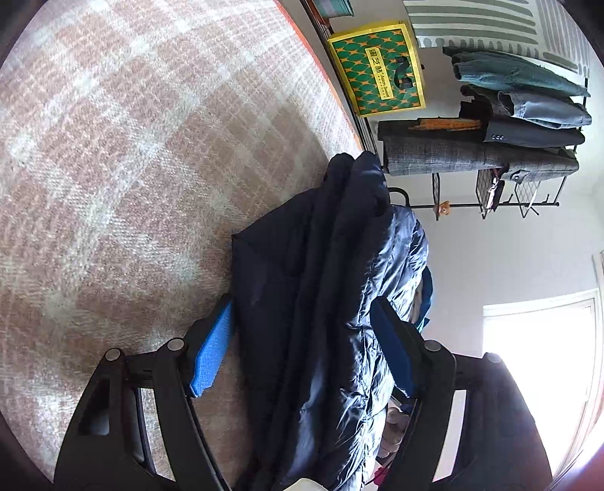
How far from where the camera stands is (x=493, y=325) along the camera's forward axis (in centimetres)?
106.9

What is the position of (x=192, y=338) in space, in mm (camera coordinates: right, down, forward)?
(-42, 39, 77)

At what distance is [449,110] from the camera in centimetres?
90.4

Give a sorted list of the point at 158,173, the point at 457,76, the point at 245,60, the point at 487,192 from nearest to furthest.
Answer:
the point at 158,173 → the point at 245,60 → the point at 457,76 → the point at 487,192

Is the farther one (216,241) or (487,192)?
(487,192)

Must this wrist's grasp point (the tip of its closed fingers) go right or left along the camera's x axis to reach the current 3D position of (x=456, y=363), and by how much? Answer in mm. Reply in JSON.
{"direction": "right", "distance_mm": 54}

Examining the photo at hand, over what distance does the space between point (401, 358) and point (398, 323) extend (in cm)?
1.7

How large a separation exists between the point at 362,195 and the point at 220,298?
0.117 m

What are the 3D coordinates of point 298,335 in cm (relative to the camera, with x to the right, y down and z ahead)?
(-0.2, 5.2, 11.7)

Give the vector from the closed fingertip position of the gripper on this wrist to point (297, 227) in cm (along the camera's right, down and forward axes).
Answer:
(-0.3, -4.2, 1.5)

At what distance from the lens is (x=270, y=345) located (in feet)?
0.388

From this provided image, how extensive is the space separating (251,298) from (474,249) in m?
1.728

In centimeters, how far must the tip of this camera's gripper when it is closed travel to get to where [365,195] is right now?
8.7

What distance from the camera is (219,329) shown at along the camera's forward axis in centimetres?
9.0

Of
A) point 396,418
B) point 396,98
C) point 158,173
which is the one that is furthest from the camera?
point 396,98

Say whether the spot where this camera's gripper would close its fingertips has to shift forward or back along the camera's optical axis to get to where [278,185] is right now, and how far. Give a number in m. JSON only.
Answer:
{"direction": "forward", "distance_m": 0.038}

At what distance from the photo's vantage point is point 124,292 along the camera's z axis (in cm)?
7.2

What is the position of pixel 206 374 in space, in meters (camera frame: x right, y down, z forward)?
(-0.035, 0.050, 0.070)

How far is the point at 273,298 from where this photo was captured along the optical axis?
125 millimetres

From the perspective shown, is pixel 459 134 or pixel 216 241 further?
pixel 459 134

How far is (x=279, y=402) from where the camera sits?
10.6cm

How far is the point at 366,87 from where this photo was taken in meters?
0.667

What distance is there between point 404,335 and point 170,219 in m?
0.111

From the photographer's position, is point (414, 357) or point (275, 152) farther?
point (275, 152)

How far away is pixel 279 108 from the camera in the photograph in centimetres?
17.5

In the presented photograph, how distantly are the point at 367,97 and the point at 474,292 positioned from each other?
1.323 metres

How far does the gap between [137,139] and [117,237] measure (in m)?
0.044
